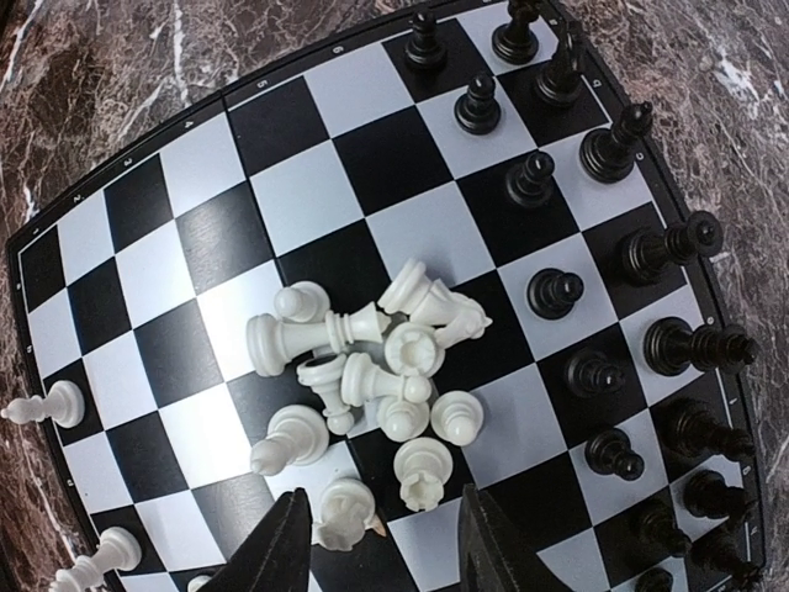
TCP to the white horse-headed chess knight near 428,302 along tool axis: 4.3 cm
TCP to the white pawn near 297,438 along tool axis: 2.6 cm
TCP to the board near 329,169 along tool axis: 8.0 cm
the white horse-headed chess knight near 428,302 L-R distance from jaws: 1.2 cm right
